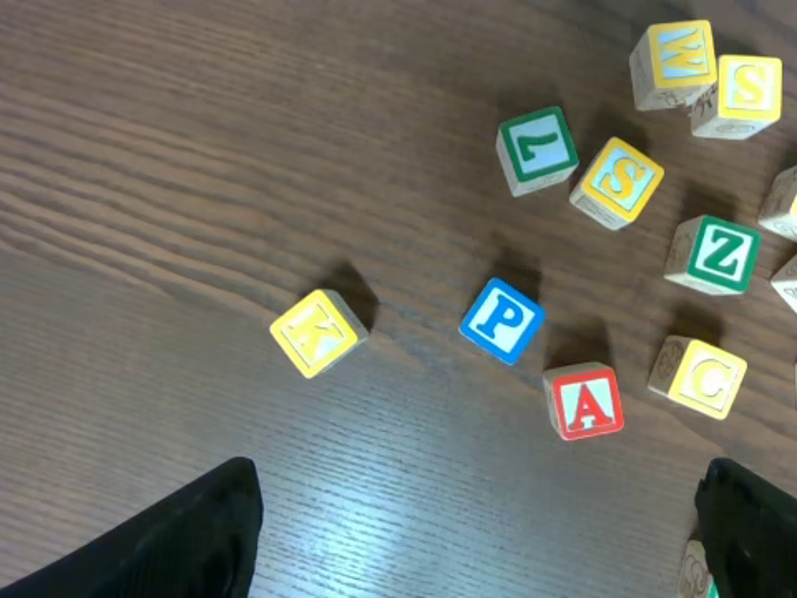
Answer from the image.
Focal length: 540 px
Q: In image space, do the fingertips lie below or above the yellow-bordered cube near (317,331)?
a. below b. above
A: a
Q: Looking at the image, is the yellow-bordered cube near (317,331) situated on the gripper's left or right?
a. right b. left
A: b
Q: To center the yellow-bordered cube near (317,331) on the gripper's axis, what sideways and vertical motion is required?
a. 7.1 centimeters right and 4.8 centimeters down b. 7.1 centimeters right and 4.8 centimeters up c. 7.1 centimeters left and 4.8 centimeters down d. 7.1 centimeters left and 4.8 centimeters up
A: c
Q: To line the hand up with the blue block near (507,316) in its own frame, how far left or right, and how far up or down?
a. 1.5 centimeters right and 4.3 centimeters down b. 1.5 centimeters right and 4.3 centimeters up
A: a
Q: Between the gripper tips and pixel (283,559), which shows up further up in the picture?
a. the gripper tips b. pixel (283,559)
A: a
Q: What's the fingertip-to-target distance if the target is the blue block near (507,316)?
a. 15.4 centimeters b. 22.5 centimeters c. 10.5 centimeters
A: a
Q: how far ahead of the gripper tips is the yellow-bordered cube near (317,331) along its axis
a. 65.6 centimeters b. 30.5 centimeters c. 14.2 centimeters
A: c
